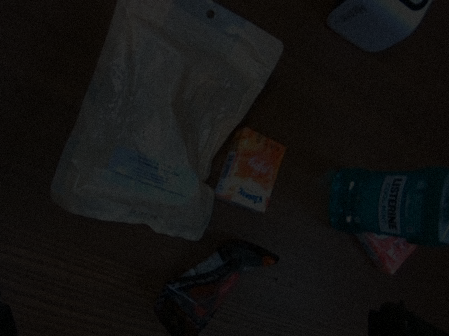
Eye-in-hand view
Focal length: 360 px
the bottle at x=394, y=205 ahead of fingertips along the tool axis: 24 cm
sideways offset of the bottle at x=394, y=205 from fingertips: right by 19 cm
